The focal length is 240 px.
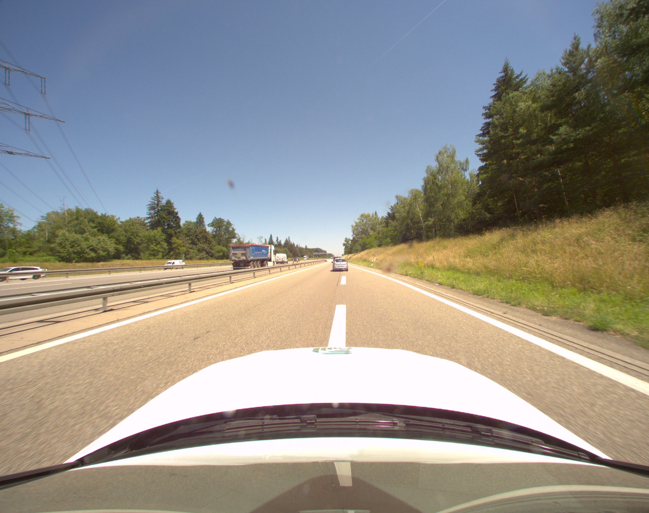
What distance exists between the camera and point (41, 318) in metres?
6.42

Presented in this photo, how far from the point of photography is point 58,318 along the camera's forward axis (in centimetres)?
641

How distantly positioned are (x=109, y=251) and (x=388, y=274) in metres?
73.3

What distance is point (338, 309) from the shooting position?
7063 mm

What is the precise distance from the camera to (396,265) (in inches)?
1061

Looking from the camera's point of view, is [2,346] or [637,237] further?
[637,237]

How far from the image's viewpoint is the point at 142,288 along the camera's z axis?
27.1ft

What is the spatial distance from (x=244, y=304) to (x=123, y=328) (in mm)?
3189

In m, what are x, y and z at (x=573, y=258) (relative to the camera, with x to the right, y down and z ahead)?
(8.33, 0.11, 8.27)

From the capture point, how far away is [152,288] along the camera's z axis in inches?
342

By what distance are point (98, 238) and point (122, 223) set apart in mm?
21357

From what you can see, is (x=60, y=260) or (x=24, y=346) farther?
(x=60, y=260)

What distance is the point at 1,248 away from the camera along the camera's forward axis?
50800 millimetres

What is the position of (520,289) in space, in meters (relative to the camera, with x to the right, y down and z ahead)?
(6.65, 1.20, 8.45)

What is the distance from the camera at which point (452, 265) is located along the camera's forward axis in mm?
15904

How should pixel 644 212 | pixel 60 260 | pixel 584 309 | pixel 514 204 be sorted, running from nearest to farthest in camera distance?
1. pixel 584 309
2. pixel 644 212
3. pixel 514 204
4. pixel 60 260

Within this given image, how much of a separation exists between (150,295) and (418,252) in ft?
78.8

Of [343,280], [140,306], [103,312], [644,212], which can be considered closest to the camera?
[103,312]

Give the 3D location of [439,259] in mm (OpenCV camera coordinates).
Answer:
(8440, 343, 18506)

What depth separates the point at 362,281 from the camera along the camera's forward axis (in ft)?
49.4

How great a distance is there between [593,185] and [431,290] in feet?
45.7

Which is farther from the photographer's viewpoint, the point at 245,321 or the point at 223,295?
the point at 223,295

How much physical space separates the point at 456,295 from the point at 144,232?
9637cm
